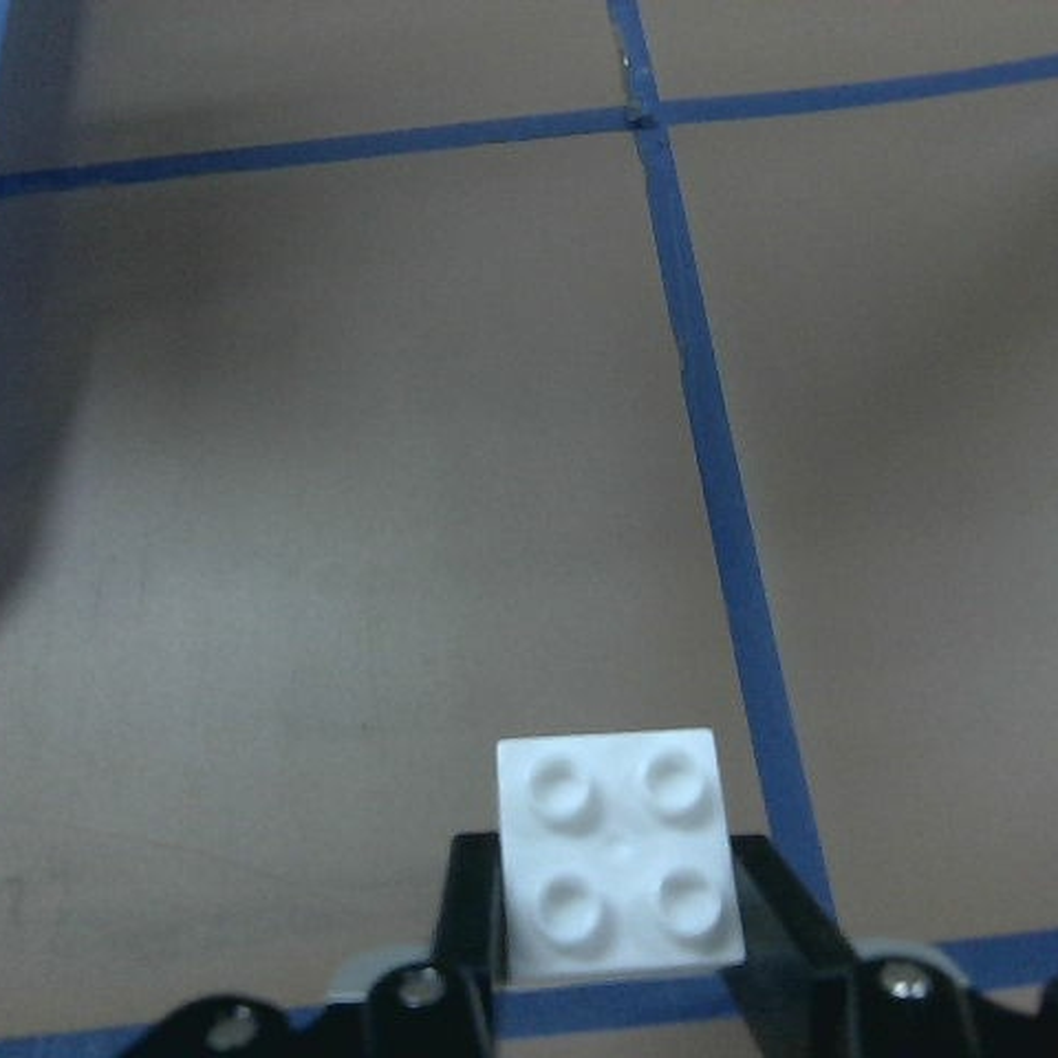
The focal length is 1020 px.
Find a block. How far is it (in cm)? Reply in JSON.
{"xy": [616, 849], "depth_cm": 14.1}
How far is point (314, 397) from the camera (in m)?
0.276
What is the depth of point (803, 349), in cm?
27.5
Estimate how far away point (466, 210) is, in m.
0.302
